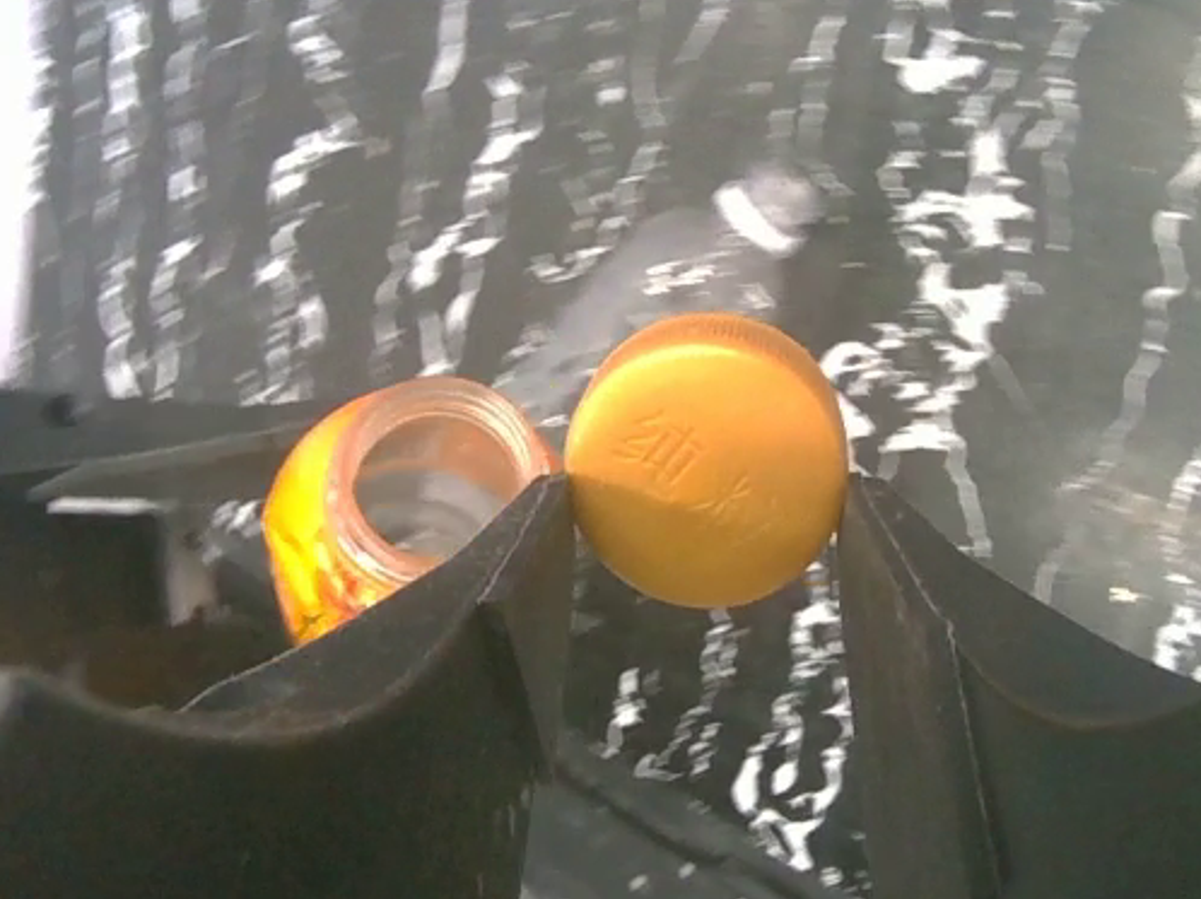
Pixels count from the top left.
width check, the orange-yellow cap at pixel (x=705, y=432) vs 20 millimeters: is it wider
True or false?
true
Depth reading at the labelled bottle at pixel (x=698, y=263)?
Along the camera's viewing axis, the labelled bottle at pixel (x=698, y=263) is 372 millimeters out.
